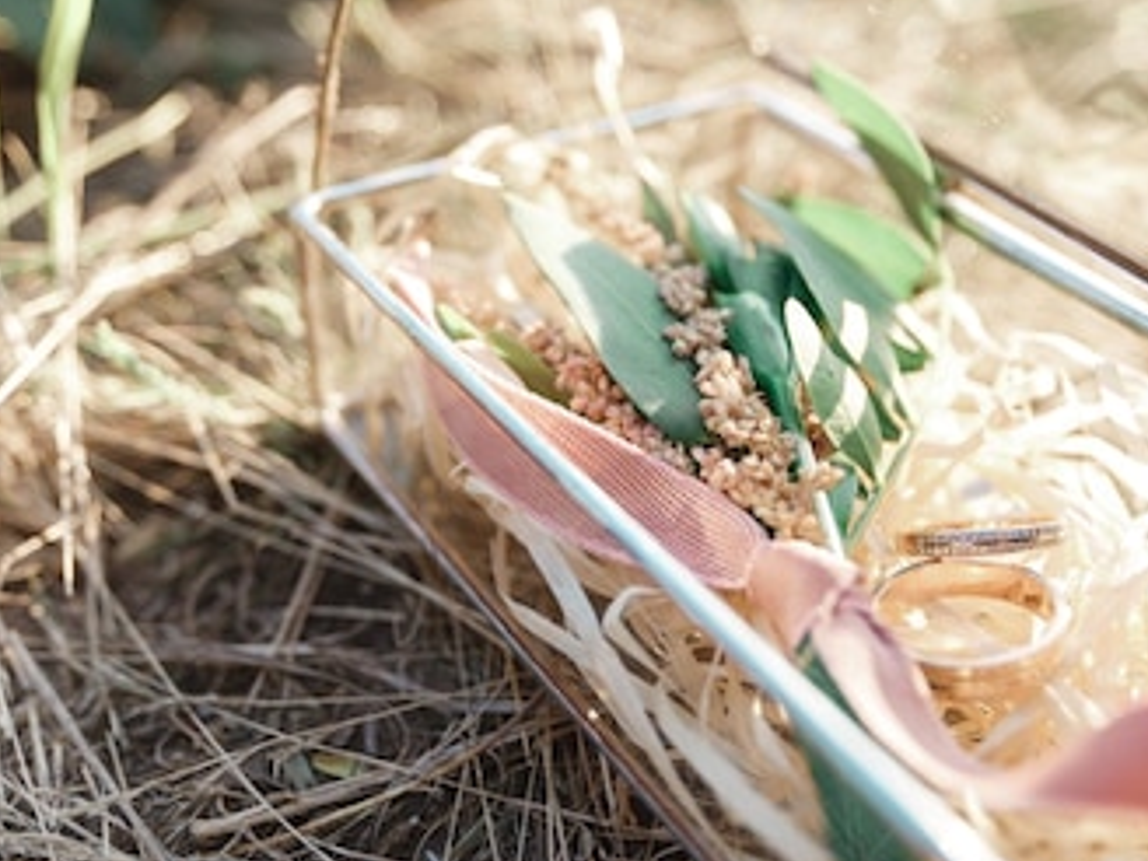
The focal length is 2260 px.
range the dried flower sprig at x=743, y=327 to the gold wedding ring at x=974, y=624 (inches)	1.8
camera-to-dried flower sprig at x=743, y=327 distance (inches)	10.8
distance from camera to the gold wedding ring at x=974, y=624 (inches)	10.5
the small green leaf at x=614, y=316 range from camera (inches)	10.7
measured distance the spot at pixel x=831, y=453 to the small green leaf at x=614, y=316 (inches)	1.2
